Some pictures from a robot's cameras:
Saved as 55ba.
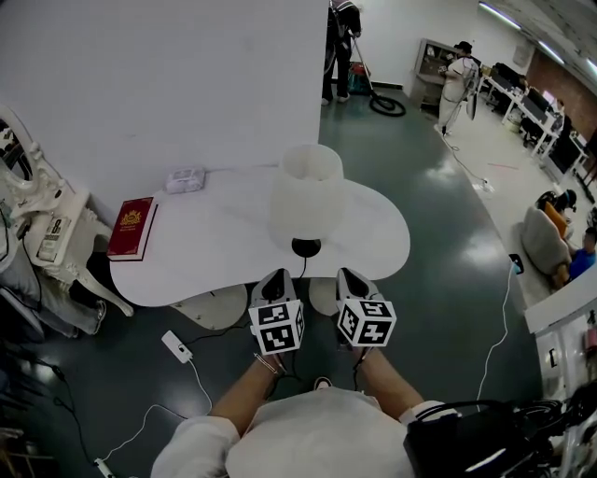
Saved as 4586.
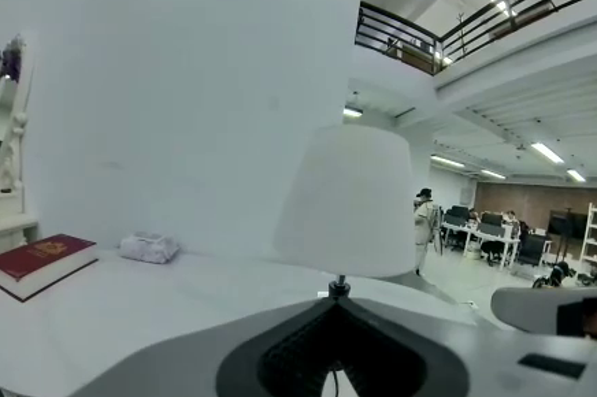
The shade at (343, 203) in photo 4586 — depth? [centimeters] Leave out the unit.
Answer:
23.6
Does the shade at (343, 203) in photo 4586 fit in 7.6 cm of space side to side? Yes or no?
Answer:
No
